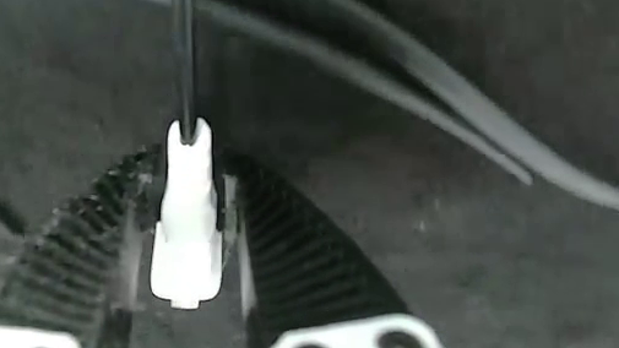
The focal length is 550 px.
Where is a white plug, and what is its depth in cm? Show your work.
Position in the image: (188, 239)
Edges: (161, 213), (217, 213)
Size in the image = 217 - 161 = 56 px
Real size: about 1.2 cm
Distance from the camera = focal length * real size / size in the image = 550 * 1.2 / 56 = 11.8 cm
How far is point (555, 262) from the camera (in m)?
0.152
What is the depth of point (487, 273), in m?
0.159
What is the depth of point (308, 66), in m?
0.111
